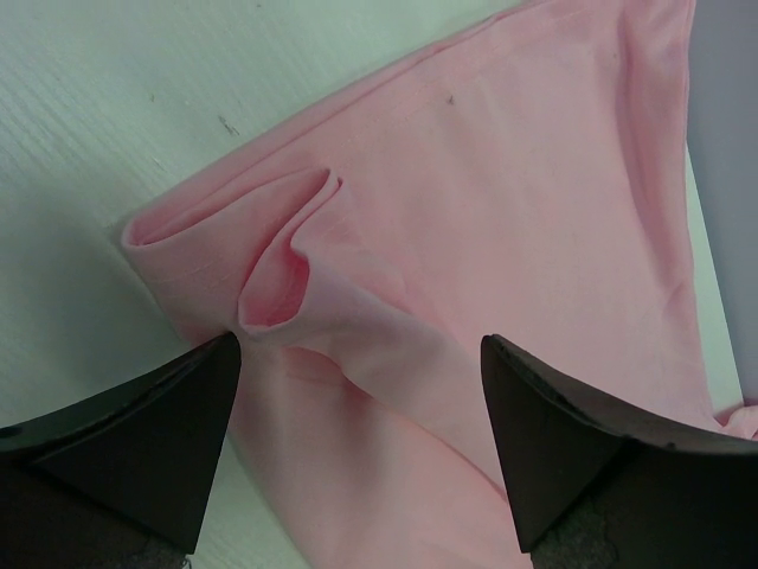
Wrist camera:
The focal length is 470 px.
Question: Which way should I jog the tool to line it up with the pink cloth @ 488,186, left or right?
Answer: Right, no doubt.

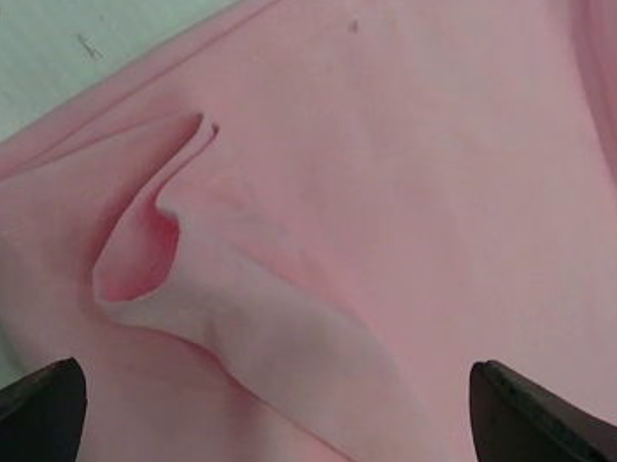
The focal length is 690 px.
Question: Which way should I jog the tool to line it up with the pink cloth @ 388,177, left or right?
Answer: Right, no doubt.

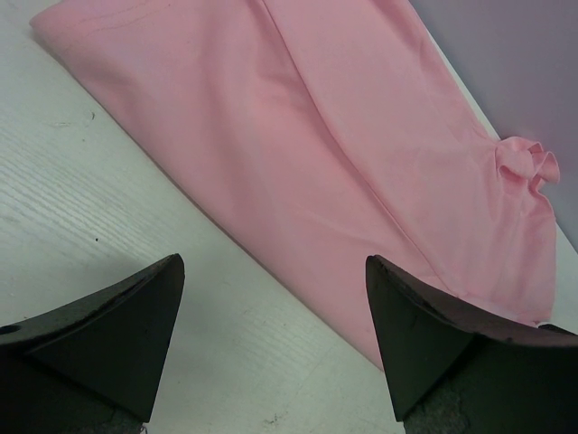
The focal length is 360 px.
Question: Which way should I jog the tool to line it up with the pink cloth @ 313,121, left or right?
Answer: Right, no doubt.

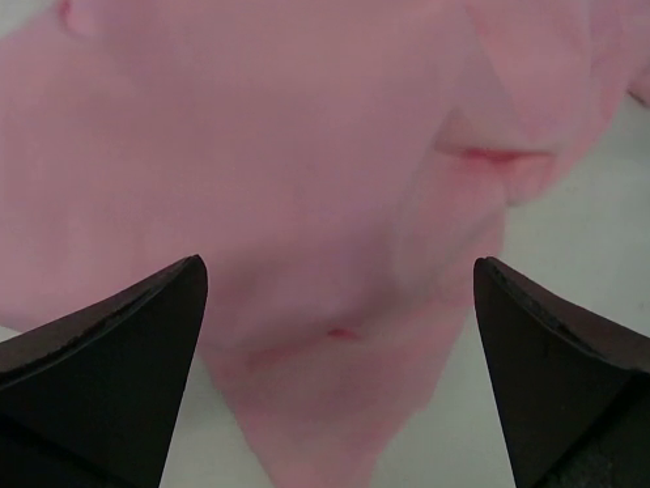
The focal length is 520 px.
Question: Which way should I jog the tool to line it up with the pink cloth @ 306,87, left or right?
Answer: Left, no doubt.

